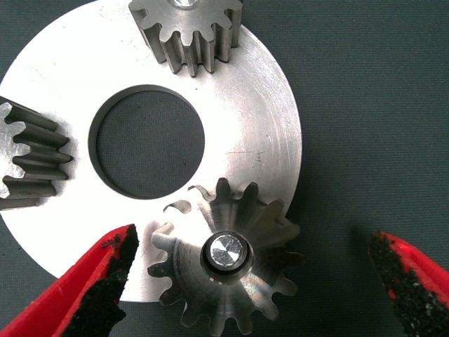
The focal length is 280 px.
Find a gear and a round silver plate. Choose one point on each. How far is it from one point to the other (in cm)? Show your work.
Gear: at (228, 259), depth ≈ 8.8 cm
Round silver plate: at (91, 59), depth ≈ 11.6 cm
Gap across the image ≈ 9.6 cm
Depth gap = 11.6 − 8.8 = 2.8 cm
Straight-line distance = √(gap across the image² + depth gap²) = √(9.6² + 2.8²) = 10.0 cm
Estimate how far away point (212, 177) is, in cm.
11.7
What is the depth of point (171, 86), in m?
0.118
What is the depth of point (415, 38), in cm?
13.3
